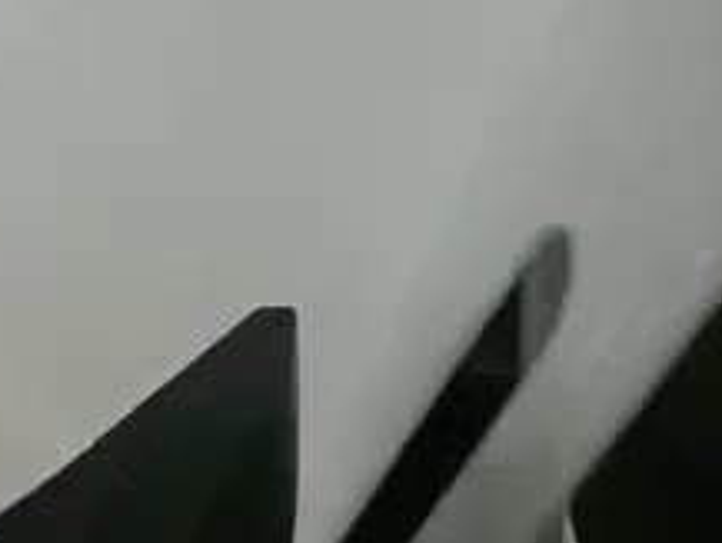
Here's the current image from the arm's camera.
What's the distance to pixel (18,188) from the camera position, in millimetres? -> Approx. 246 millimetres.
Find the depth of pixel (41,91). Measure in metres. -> Approx. 0.236 metres.
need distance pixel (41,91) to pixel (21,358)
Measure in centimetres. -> Approx. 6.9 centimetres.
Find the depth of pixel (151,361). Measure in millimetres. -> Approx. 265 millimetres.
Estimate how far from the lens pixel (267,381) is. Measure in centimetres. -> Approx. 8.8 centimetres.
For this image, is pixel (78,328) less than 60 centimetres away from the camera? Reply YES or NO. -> YES.
